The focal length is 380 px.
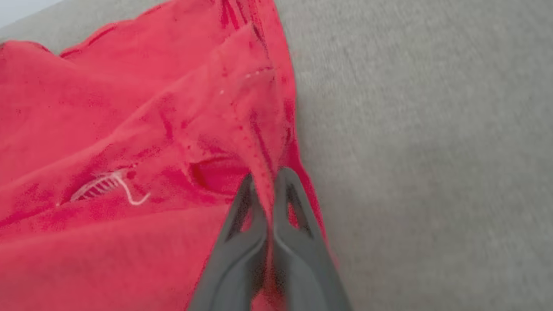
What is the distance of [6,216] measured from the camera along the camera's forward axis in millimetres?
201

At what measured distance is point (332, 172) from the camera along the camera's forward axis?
17.1 cm

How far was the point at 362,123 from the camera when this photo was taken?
177 mm

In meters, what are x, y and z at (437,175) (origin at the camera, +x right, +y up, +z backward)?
(0.065, -0.008, -0.158)

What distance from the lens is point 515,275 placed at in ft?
0.451

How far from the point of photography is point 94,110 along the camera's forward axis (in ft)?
0.750

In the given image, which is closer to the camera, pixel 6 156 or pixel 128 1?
pixel 6 156

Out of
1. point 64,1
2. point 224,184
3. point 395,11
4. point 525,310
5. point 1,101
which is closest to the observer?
point 525,310

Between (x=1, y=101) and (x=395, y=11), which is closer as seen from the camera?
(x=395, y=11)

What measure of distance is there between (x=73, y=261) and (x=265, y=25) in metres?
0.160

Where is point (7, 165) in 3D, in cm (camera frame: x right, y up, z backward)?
(-16.7, -0.7, -22.7)

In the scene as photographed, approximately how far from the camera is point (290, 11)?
22.8 centimetres

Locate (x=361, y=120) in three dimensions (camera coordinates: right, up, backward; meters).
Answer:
(0.040, 0.017, -0.178)

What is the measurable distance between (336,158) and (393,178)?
2.6 cm

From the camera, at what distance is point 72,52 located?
0.270 meters

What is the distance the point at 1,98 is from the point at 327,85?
0.231 meters

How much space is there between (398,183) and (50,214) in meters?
0.174

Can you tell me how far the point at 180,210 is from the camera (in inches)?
6.42

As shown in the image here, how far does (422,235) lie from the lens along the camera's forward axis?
0.150 meters

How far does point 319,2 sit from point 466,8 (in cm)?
8.1

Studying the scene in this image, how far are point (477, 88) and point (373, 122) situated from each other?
1.89 inches

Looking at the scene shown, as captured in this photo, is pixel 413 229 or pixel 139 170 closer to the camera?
pixel 413 229

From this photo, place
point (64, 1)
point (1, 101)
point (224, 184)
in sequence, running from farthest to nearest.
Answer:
point (64, 1) > point (1, 101) > point (224, 184)
